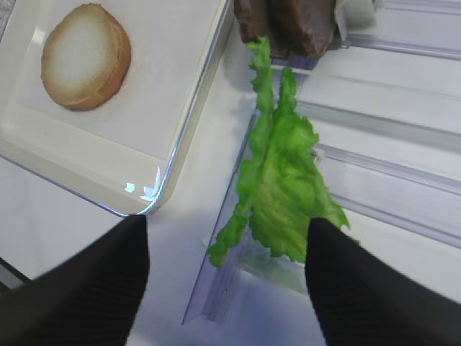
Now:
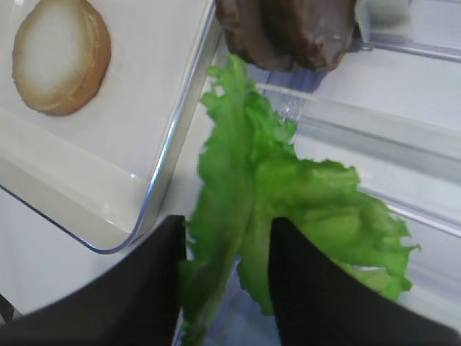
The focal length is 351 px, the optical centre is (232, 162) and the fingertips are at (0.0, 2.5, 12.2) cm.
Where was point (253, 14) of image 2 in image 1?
[262, 11]
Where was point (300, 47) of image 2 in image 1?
[296, 35]
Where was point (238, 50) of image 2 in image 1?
[250, 38]
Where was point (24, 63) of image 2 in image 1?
[53, 66]
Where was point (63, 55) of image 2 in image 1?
[90, 57]
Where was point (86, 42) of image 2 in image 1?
[112, 46]
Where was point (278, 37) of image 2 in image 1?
[279, 30]
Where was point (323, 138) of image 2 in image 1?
[312, 116]
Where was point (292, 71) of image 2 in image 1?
[288, 59]
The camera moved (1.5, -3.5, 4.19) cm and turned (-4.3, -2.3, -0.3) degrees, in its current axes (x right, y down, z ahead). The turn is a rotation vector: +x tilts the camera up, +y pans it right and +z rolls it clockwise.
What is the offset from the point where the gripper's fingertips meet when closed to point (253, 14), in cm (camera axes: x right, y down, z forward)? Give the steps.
Same point in image 1: (262, 11)
Lens distortion: small
Corrected for the turn = (262, 11) rotated by (4.3, 2.3, 0.3) degrees = (279, -22)
Shift in y = -22 − 14 = -36 px
Pixels from centre = -22 − 162 = -184 px
Depth = (focal length × move down − pixels from centre × move ahead) ÷ shift = (351 × (-3.5) − (-184) × 4.19) ÷ (-36) = (-1228.5 − (-770.96)) ÷ (-36) = -457.54 ÷ (-36) = 12.7 cm
Right of the camera = (x − centre x) × depth ÷ focal length = (253 − 232) × 12.7 ÷ 351 = 0.8 cm
Down from the camera = (y − centre y) × depth ÷ focal length = (14 − 162) × 12.7 ÷ 351 = -5.4 cm
From the fingertips = (right, down, depth) − fingertips = (0.8, -5.4, 12.7) − (0.0, 2.5, 12.2) = (0.8, -7.9, 0.5) cm
Would the fingertips close on that exact spot? no
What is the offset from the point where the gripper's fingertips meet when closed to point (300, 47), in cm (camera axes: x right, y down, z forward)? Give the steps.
Same point in image 1: (296, 35)
Lens distortion: small
Corrected for the turn = (296, 35) rotated by (4.3, 2.3, 0.3) degrees = (314, 3)
Shift in y = 3 − 47 = -44 px
Pixels from centre = 3 − 162 = -159 px
Depth = (focal length × move down − pixels from centre × move ahead) ÷ shift = (351 × (-3.5) − (-159) × 4.19) ÷ (-44) = (-1228.5 − (-666.21)) ÷ (-44) = -562.29 ÷ (-44) = 12.8 cm
Right of the camera = (x − centre x) × depth ÷ focal length = (300 − 232) × 12.8 ÷ 351 = 2.5 cm
Down from the camera = (y − centre y) × depth ÷ focal length = (47 − 162) × 12.8 ÷ 351 = -4.2 cm
From the fingertips = (right, down, depth) − fingertips = (2.5, -4.2, 12.8) − (0.0, 2.5, 12.2) = (2.5, -6.7, 0.6) cm
Would the fingertips close on that exact spot? no
